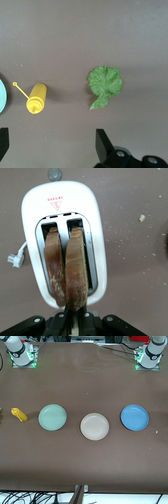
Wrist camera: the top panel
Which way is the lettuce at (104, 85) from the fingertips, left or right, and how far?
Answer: right: 15.8 centimetres
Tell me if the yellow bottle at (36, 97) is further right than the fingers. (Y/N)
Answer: N
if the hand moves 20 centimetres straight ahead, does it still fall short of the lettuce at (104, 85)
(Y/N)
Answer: Y
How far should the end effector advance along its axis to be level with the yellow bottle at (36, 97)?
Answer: 23.3 centimetres
